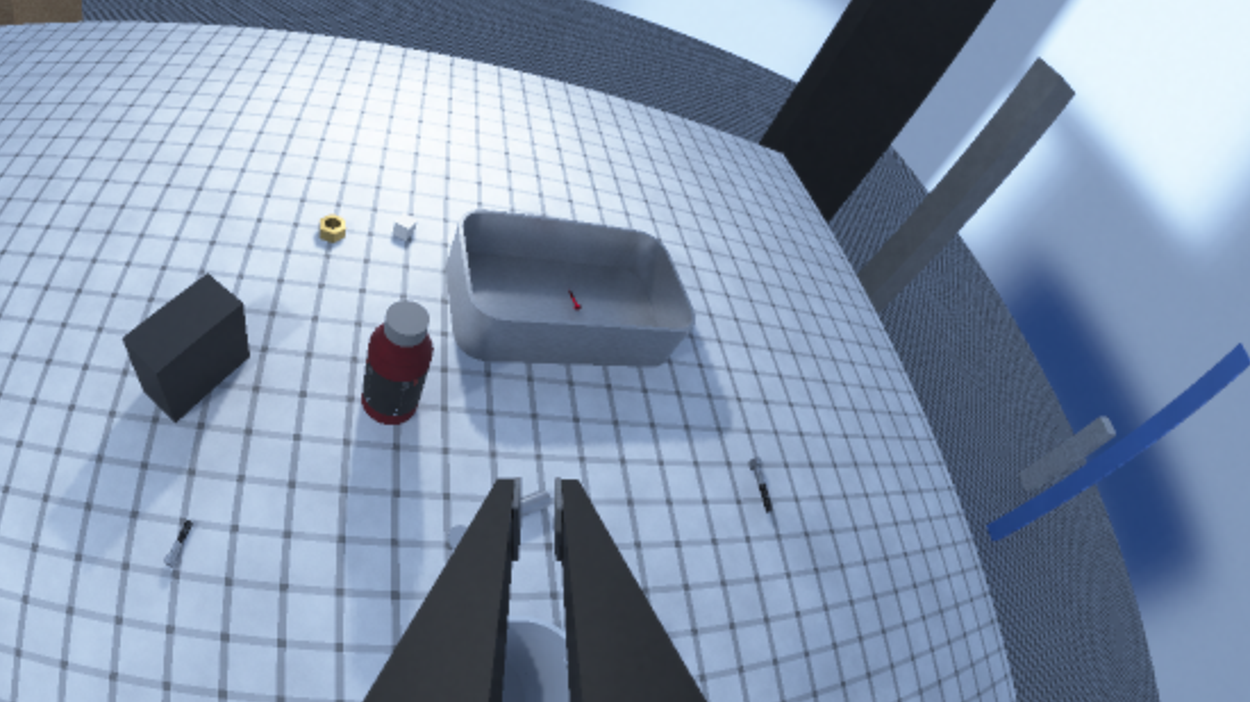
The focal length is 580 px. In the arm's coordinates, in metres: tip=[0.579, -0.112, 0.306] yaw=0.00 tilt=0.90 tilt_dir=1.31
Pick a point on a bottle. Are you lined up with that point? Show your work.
Bottle: pixel (396, 364)
Where the gripper would land if lowered straight down: (417, 637)
Gap right in the picture ≈ -0.044 m
Gap up in the picture ≈ 0.166 m
Picture right, in the arm's axes = (cos(yaw), sin(yaw)) = (cos(0.00), sin(0.00)) = (1.000, 0.000)
Picture up, in the arm's axes = (-sin(yaw), cos(yaw)) = (0.000, 1.000)
Move = gap right * picture right + gap up * picture up = -0.044 * (1.000, 0.000) + 0.166 * (0.000, 1.000) = (-0.044, 0.166) m
Target = tip + move = (0.579, -0.112) + (-0.044, 0.166) = (0.535, 0.054) m
Distance to move = sqrt((-0.044)^2 + 0.166^2) = 0.172 m
Lined up (within 0.02 m)? 0.172 >= 0.02, so no
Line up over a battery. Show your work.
Battery: pixel (535, 503)
Where the gripper would land if lowered straight down: (417, 637)
Gap right in the picture ≈ 0.078 m
Gap up in the picture ≈ 0.110 m
Picture right, in the arm's axes = (cos(yaw), sin(yaw)) = (cos(0.00), sin(0.00)) = (1.000, 0.000)
Picture up, in the arm's axes = (-sin(yaw), cos(yaw)) = (0.000, 1.000)
Move = gap right * picture right + gap up * picture up = 0.078 * (1.000, 0.000) + 0.110 * (0.000, 1.000) = (0.078, 0.110) m
Target = tip + move = (0.579, -0.112) + (0.078, 0.110) = (0.657, -0.002) m
Distance to move = sqrt(0.078^2 + 0.110^2) = 0.135 m
Lined up to begin with (within 0.02 m)? 0.135 >= 0.02, so no
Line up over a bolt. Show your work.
Bolt: pixel (178, 546)
Where the gripper would land if lowered straight down: (417, 637)
Gap right in the picture ≈ -0.175 m
Gap up in the picture ≈ 0.029 m
Picture right, in the arm's axes = (cos(yaw), sin(yaw)) = (cos(0.00), sin(0.00)) = (1.000, 0.000)
Picture up, in the arm's axes = (-sin(yaw), cos(yaw)) = (0.000, 1.000)
Move = gap right * picture right + gap up * picture up = -0.175 * (1.000, 0.000) + 0.029 * (0.000, 1.000) = (-0.175, 0.029) m
Target = tip + move = (0.579, -0.112) + (-0.175, 0.029) = (0.404, -0.083) m
Distance to move = sqrt((-0.175)^2 + 0.029^2) = 0.177 m
Lined up to begin with (within 0.02 m)? 0.177 >= 0.02, so no
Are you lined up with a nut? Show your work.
Nut: pixel (335, 232)
Where the gripper would land if lowered straight down: (417, 637)
Gap right in the picture ≈ -0.130 m
Gap up in the picture ≈ 0.350 m
Picture right, in the arm's axes = (cos(yaw), sin(yaw)) = (cos(0.00), sin(0.00)) = (1.000, 0.000)
Picture up, in the arm's axes = (-sin(yaw), cos(yaw)) = (0.000, 1.000)
Move = gap right * picture right + gap up * picture up = -0.130 * (1.000, 0.000) + 0.350 * (0.000, 1.000) = (-0.130, 0.350) m
Target = tip + move = (0.579, -0.112) + (-0.130, 0.350) = (0.449, 0.238) m
Distance to move = sqrt((-0.130)^2 + 0.350^2) = 0.373 m
Lined up (within 0.02 m)? 0.373 >= 0.02, so no
